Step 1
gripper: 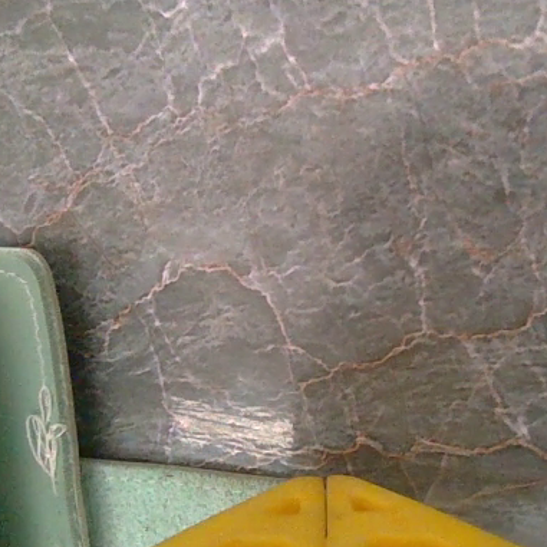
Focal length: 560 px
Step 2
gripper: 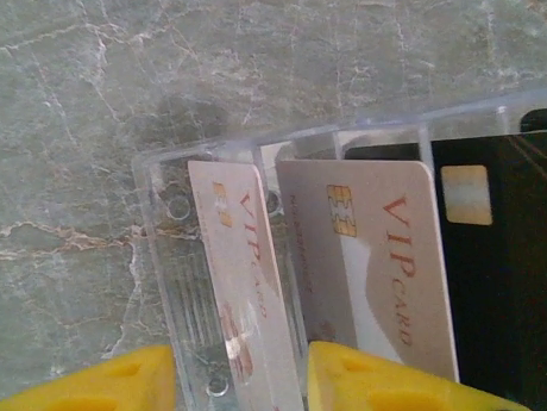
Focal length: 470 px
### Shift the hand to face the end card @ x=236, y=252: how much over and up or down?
Left by 0.0 inches; up by 0.3 inches

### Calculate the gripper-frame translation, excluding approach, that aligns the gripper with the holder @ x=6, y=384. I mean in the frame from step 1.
Left by 2.4 inches; up by 0.5 inches

